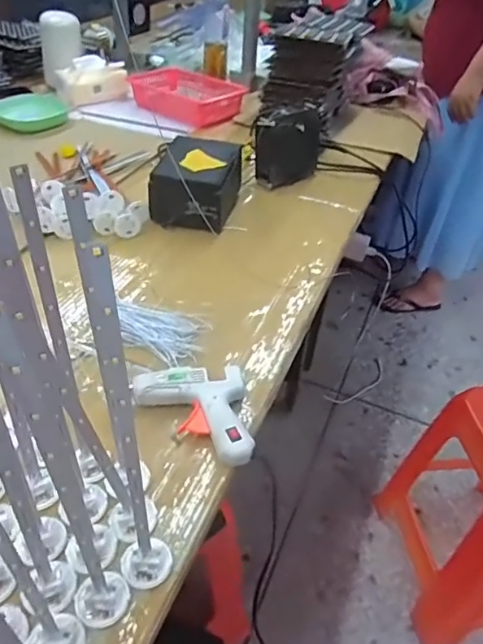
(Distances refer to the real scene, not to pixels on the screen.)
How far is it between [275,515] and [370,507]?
0.25 meters

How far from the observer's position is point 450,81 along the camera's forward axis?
157.0 cm

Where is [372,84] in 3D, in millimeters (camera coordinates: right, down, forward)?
(339, -619, 1338)

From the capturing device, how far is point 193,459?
0.49 m

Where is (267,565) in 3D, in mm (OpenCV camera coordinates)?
(62, 585, 1235)

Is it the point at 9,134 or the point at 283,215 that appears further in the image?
the point at 9,134

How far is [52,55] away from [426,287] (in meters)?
1.53

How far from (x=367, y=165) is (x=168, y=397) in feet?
2.31

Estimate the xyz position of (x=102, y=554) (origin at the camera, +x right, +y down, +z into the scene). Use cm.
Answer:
(-10.9, 18.3, 40.4)

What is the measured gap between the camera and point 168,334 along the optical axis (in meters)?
0.60

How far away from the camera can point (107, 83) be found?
1.22 metres

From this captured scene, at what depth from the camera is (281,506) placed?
1.34 metres

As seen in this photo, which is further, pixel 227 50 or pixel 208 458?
pixel 227 50

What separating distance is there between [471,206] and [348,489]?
40.42 inches

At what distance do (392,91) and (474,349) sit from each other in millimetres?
995

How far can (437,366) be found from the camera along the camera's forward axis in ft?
5.92

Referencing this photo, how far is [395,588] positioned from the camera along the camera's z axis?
1169mm

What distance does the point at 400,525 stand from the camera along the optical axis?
1.20 meters

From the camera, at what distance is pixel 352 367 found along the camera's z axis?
1.74 m

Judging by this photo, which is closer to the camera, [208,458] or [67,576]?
[67,576]

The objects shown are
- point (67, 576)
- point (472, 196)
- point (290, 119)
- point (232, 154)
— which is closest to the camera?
point (67, 576)

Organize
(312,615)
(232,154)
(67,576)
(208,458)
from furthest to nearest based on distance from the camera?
(312,615) → (232,154) → (208,458) → (67,576)

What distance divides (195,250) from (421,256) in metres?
1.28
